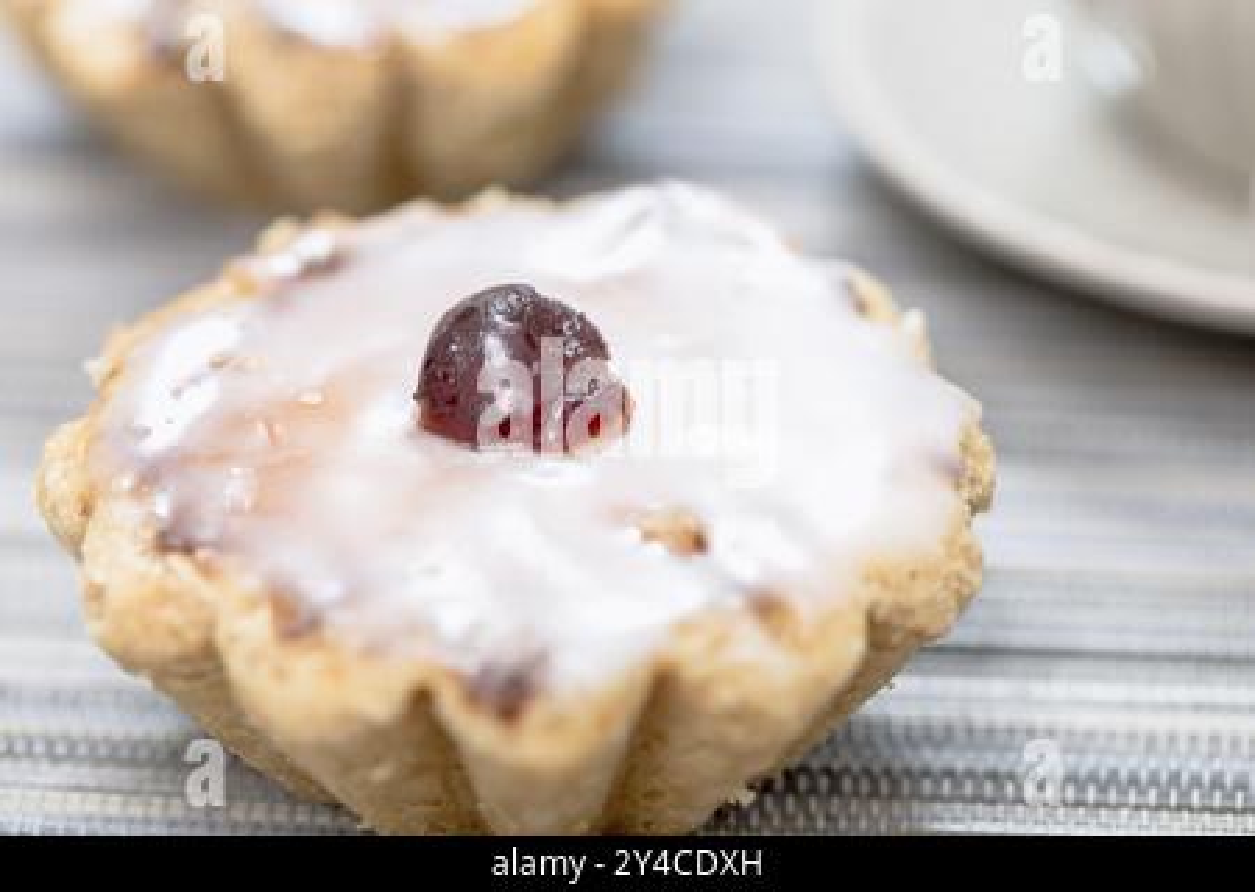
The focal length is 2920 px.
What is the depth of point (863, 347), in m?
0.26
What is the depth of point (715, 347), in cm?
26.1
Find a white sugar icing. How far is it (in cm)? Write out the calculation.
Pixel: (539, 528)
Edge pixels: (104, 436), (974, 419)
Apparent size = √((974 − 104)² + (436 − 419)²) = 870 px
True size ≈ 7.4 cm
Distance = focal length × true size ÷ apparent size = 2920 × 7.4 ÷ 870 = 24.8 cm
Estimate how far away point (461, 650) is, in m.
0.23
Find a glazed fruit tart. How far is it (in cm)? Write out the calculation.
Pixel: (525, 511)
Edge pixels: (48, 519), (985, 494)
Apparent size = √((985 − 48)² + (519 − 494)²) = 937 px
True size ≈ 7.9 cm
Distance = focal length × true size ÷ apparent size = 2920 × 7.9 ÷ 937 = 24.6 cm
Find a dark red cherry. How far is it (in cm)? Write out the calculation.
Pixel: (520, 374)
Edge pixels: (425, 358), (626, 394)
Apparent size = √((626 − 425)² + (394 − 358)²) = 204 px
True size ≈ 1.7 cm
Distance = focal length × true size ÷ apparent size = 2920 × 1.7 ÷ 204 = 24.3 cm
